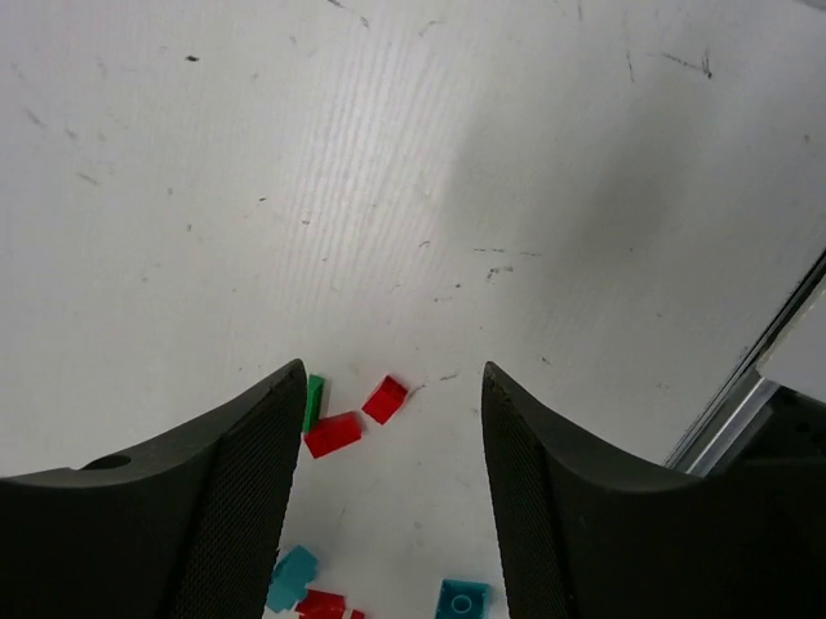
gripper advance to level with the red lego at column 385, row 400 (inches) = 2.4
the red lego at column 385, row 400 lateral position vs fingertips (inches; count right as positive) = -0.4
